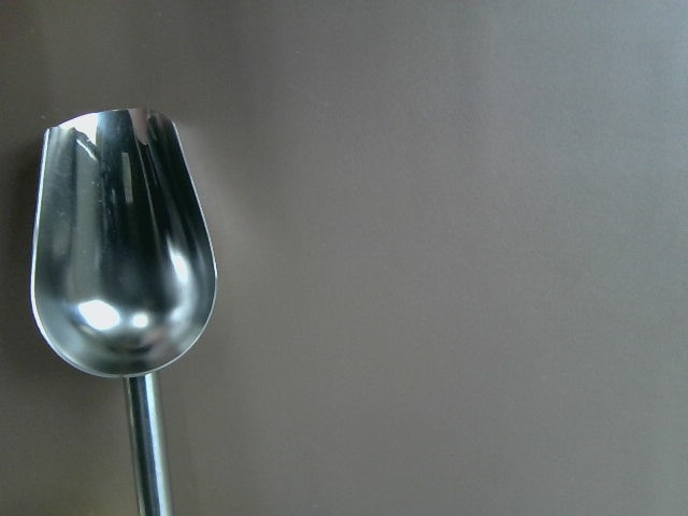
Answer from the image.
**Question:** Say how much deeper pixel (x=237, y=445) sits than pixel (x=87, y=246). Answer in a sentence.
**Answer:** Pixel (x=237, y=445) is farther from the camera than pixel (x=87, y=246) by 2.0 inches.

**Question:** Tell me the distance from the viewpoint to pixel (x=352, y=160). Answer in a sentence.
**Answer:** From the lens, pixel (x=352, y=160) is about 11.8 inches away.

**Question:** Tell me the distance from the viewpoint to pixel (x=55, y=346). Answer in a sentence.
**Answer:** From the viewpoint of this photo, pixel (x=55, y=346) is 10.1 inches away.

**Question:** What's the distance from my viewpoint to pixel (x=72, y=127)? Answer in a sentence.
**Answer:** In camera coordinates, pixel (x=72, y=127) has a depth of 10.6 inches.

